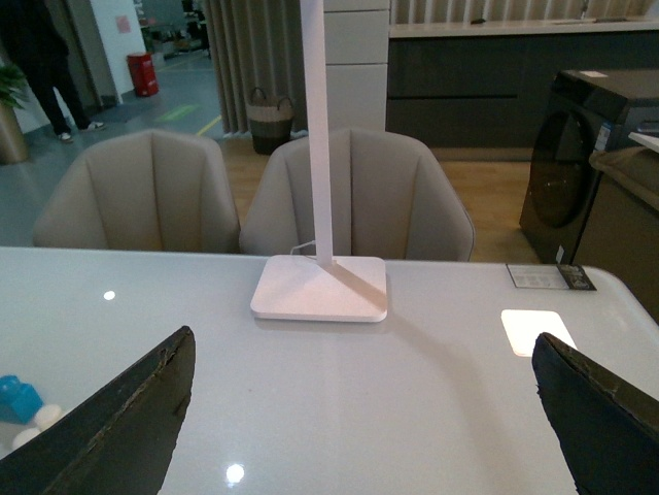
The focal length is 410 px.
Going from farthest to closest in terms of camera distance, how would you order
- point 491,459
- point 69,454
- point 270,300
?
point 270,300
point 491,459
point 69,454

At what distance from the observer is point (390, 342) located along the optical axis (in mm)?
617

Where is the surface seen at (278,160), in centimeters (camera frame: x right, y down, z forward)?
(-11.2, -20.1, 89.7)

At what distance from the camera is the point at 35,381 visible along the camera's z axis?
54.8 centimetres

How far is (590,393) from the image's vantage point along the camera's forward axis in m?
0.080

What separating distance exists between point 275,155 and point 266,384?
526 millimetres

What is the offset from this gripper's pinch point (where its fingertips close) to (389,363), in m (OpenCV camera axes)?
(0.077, 0.135, 0.481)

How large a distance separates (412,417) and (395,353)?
10.8 centimetres

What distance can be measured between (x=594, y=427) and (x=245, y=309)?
0.644m

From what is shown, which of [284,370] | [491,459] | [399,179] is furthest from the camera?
[399,179]

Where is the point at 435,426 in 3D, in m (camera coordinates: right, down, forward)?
(0.128, 0.211, 0.496)

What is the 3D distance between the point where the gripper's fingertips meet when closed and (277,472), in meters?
0.421

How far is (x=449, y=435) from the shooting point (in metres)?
0.485

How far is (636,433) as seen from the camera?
7.0 centimetres

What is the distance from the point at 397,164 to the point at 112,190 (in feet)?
2.217

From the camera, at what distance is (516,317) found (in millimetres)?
657

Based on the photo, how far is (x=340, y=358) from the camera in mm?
594

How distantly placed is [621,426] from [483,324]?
608 millimetres

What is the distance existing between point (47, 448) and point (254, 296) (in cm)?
64.1

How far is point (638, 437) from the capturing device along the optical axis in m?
0.070

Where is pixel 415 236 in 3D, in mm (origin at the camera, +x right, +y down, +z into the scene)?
(193, -36, 925)

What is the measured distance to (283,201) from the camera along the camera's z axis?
89.0 cm

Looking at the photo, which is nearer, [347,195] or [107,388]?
[107,388]

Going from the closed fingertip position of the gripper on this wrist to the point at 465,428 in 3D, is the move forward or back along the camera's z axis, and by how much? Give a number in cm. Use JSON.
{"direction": "forward", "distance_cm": 39.1}

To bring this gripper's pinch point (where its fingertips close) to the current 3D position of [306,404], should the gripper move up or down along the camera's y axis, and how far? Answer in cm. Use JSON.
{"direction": "down", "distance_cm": 17.3}

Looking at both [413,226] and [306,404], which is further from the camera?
[413,226]

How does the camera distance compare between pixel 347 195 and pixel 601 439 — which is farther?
pixel 347 195
